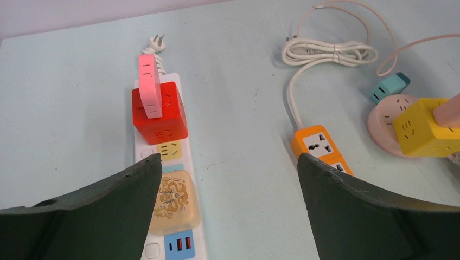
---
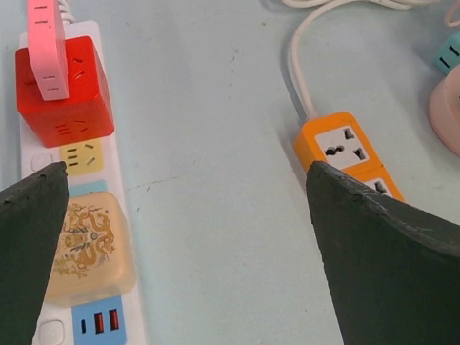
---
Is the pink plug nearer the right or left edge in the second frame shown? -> left
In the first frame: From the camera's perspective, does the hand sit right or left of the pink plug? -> right
